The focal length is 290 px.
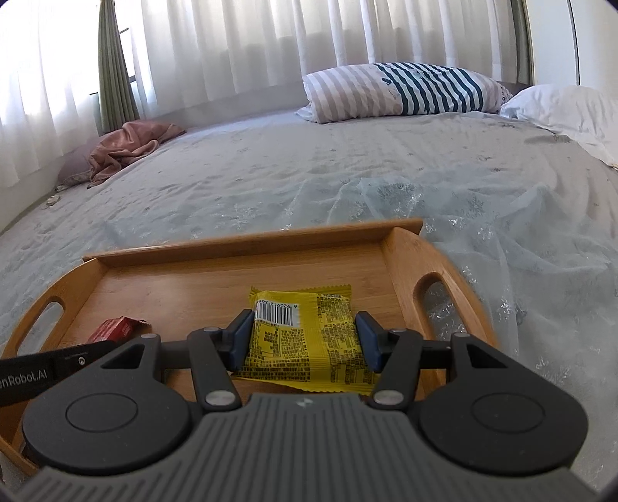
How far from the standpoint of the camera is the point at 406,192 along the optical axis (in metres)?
0.28

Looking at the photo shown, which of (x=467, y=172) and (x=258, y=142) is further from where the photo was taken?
(x=258, y=142)

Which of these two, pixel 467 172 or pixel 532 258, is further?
pixel 467 172

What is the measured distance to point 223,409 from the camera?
0.176ft

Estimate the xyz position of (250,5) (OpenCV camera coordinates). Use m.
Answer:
(-0.287, -1.237, 1.067)

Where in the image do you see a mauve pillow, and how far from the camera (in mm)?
[75,164], 894 mm

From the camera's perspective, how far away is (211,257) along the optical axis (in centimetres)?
26.5

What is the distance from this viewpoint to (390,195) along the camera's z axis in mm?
291

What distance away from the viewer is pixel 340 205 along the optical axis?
1.048ft

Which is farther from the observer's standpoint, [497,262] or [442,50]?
[442,50]

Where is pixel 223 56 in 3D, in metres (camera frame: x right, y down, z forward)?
(-0.437, -0.998, 1.233)

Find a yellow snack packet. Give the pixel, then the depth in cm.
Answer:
(305,336), 12.7 cm

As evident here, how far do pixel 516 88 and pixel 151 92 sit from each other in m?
2.08

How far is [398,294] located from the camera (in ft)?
0.65

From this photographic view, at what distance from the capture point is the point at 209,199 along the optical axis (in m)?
0.42

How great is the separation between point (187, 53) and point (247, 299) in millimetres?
1594

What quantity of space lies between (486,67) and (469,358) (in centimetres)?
175.7

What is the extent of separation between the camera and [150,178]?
648mm

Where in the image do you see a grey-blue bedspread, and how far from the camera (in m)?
(270, 185), 0.434 m

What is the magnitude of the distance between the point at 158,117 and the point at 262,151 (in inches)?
46.61

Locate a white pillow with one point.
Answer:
(568,112)

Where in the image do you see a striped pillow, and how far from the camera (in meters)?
(406, 91), 0.910 meters
